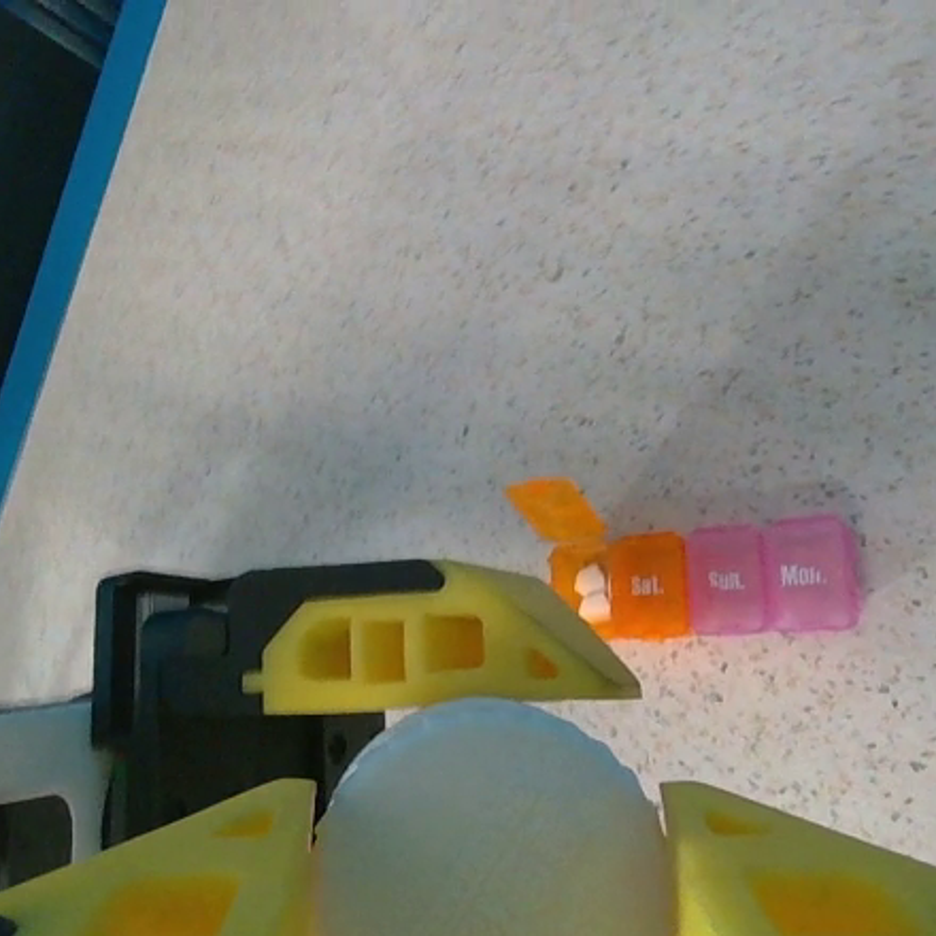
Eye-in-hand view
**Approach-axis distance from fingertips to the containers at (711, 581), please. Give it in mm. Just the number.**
193

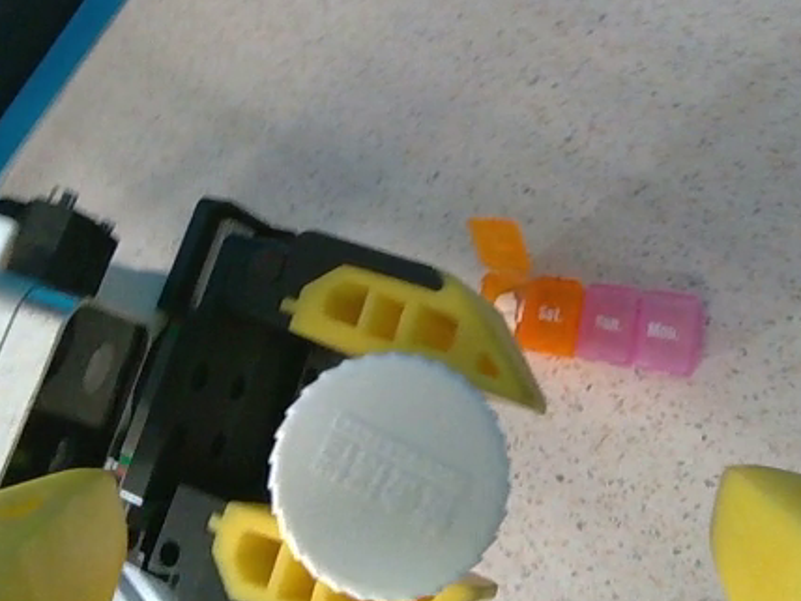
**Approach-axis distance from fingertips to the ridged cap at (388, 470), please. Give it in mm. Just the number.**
24

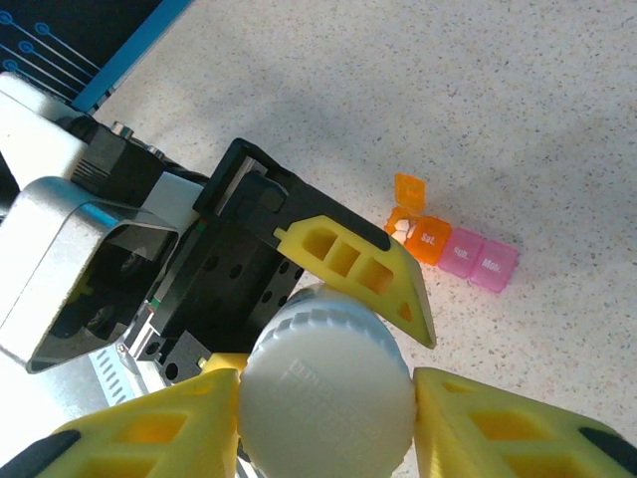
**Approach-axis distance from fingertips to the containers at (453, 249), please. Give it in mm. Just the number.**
230

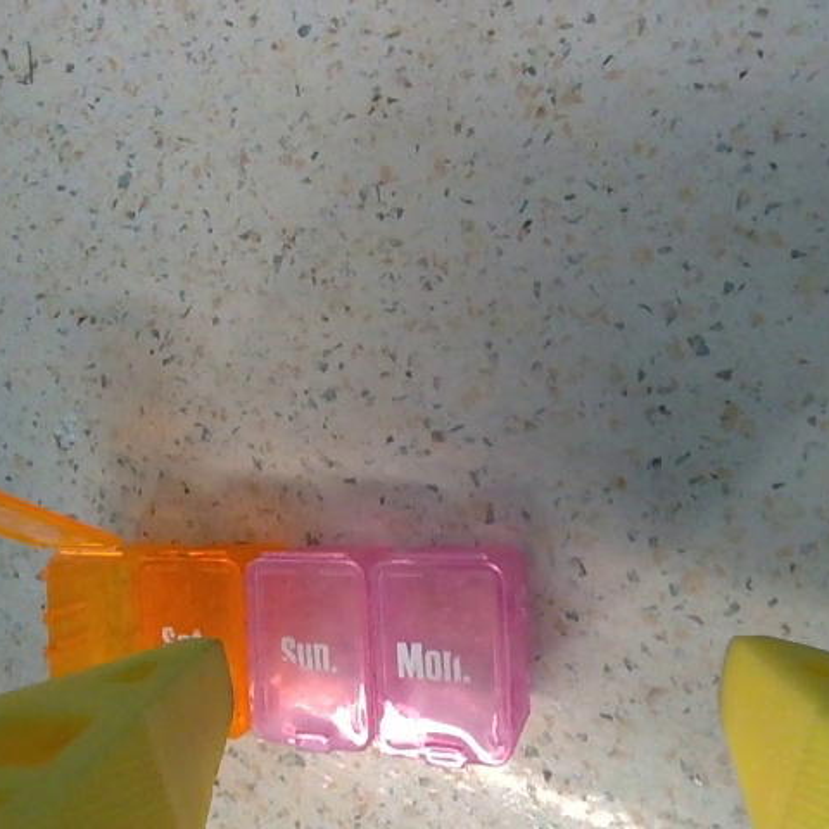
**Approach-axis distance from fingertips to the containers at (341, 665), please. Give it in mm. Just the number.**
31

